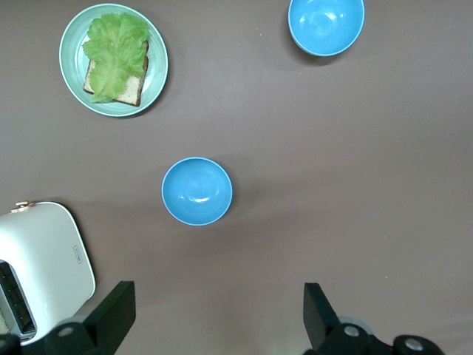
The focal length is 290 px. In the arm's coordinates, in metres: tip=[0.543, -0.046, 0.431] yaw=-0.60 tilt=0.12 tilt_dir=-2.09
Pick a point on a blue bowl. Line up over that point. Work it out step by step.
Blue bowl: at (196, 188)
Going straight down, the gripper lands at: (231, 166)
Offset right in the picture ≈ -0.075 m
Offset up in the picture ≈ -0.043 m
Picture right, in the arm's axes = (cos(yaw), sin(yaw)) = (cos(-0.60), sin(-0.60)) = (0.825, -0.565)
Picture up, in the arm's axes = (-sin(yaw), cos(yaw)) = (0.565, 0.825)
Move = offset right × picture right + offset up × picture up = -0.075 × (0.825, -0.565) + (-0.043) × (0.565, 0.825) = (-0.086, 0.007) m
Goal = tip + move = (0.543, -0.046) + (-0.086, 0.007) = (0.457, -0.039) m
Length of the move = √((-0.086)² + 0.007²) = 0.086 m
Lined up to begin with (within 0.02 m)? 0.086 ≥ 0.02, so no
